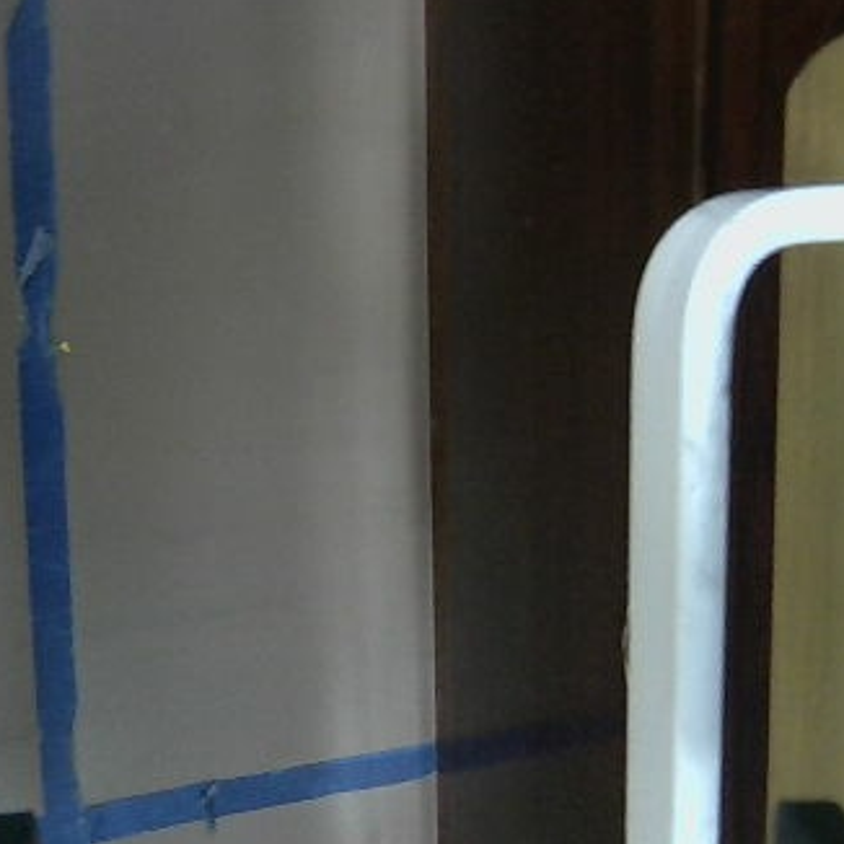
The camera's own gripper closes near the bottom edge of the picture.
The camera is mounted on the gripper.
### From where the fingers are now, what move reaches the white handle near [721, 242]? Give all three directions. Reply in plain English.
To get to the white handle near [721, 242]: 43 mm to the right, 78 mm up and 8 mm forward.

